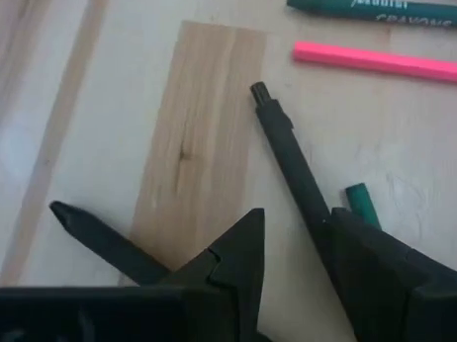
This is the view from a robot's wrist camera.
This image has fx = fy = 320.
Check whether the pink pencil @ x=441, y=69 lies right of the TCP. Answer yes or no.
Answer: yes
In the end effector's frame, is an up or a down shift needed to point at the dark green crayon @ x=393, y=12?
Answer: up
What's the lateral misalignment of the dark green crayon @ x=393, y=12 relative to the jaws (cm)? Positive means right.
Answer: 4.2
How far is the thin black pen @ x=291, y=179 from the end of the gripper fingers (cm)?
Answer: 1.8
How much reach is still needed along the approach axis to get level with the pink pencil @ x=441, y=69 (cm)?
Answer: 3.9
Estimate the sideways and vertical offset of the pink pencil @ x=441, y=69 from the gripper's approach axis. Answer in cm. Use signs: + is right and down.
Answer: 5.9, -4.7
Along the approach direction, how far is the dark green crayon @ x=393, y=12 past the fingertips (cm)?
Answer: 5.3
